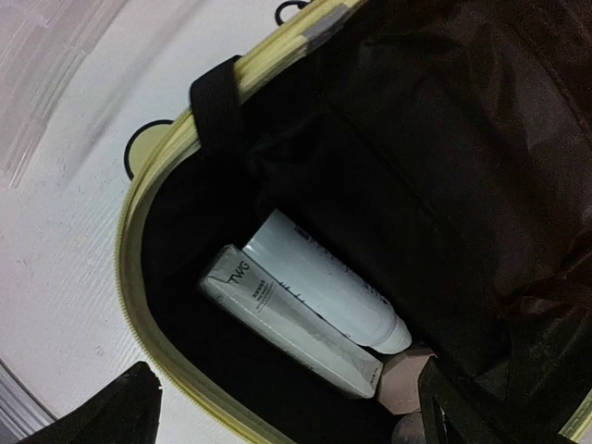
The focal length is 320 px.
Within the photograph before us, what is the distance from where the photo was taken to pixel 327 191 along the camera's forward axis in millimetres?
239

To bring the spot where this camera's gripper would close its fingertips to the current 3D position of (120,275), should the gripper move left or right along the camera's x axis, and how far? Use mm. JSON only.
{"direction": "left", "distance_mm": 85}

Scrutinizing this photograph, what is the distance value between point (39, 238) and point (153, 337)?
0.207 m

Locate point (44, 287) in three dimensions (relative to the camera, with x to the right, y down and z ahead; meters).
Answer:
(-0.248, 0.065, 0.252)

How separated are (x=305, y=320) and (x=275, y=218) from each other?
7.6 centimetres

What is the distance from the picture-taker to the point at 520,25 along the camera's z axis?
195mm

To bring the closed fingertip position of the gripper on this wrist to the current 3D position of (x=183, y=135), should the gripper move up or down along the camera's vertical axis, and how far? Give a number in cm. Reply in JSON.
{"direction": "up", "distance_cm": 9.2}

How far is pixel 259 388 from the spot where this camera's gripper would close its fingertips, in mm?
104

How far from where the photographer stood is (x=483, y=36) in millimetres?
224

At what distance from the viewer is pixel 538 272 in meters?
0.250

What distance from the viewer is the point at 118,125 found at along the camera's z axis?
24.7 centimetres

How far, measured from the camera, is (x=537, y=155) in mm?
240

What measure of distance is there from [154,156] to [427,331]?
0.246m

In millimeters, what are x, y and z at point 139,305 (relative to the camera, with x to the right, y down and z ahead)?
(-79, 43, 150)

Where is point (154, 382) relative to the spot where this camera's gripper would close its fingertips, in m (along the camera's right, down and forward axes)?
(-0.049, 0.005, 0.002)

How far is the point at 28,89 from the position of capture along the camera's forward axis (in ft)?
0.776

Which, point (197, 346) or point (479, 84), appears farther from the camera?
point (479, 84)

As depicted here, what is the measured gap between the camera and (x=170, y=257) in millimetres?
177

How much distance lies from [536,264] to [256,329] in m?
0.275

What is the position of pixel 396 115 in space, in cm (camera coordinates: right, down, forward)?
(8.7, -8.8, 24.1)

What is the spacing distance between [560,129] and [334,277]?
26.8 centimetres

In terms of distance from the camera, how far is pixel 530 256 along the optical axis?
0.250 metres

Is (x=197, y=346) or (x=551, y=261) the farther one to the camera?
(x=551, y=261)

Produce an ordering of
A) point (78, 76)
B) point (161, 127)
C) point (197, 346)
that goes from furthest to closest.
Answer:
point (78, 76), point (161, 127), point (197, 346)

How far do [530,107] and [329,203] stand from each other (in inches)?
8.74

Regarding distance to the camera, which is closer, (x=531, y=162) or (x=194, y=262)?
(x=194, y=262)

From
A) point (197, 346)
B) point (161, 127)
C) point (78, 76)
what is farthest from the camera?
point (78, 76)
